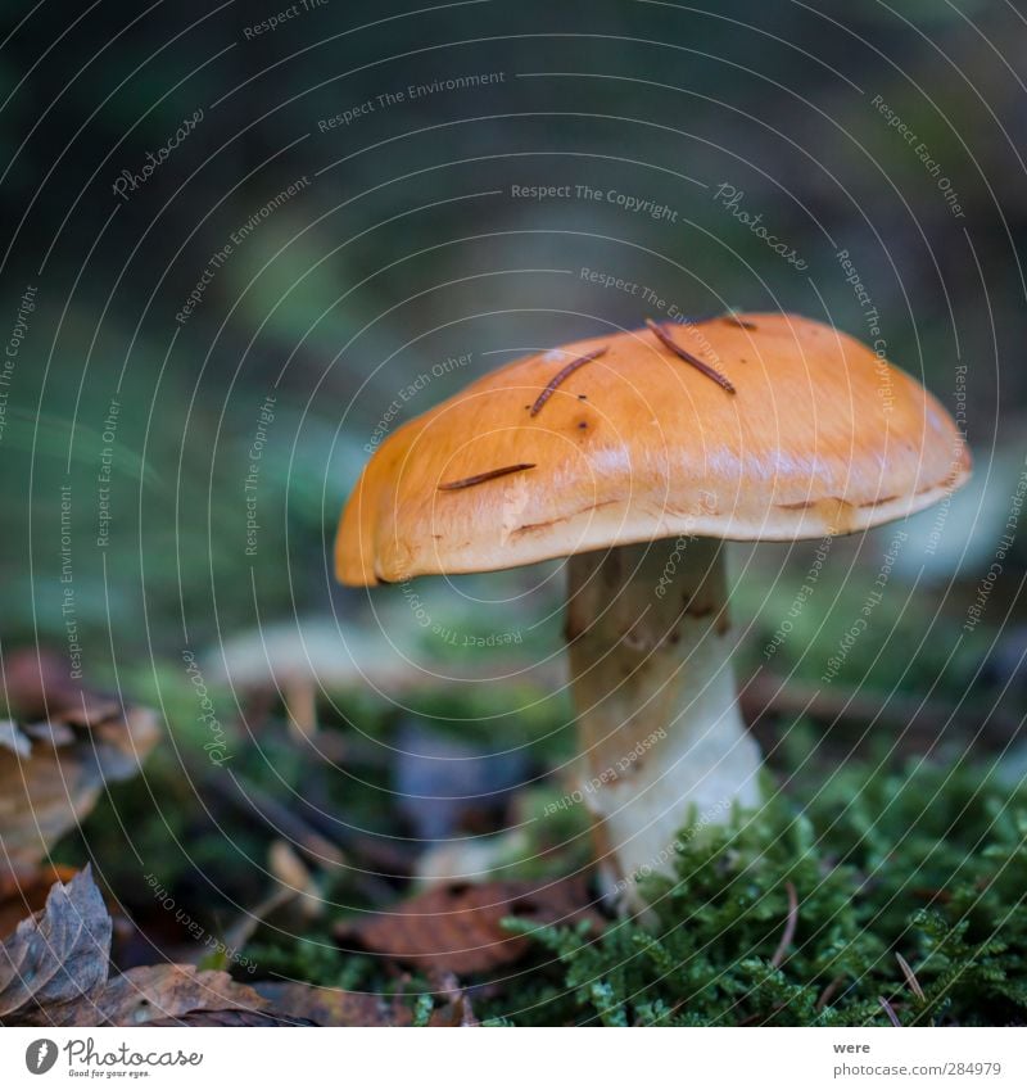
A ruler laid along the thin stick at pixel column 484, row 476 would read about 0.012 m.
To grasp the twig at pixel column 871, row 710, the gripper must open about 0.006 m.
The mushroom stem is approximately 0.023 m in width.
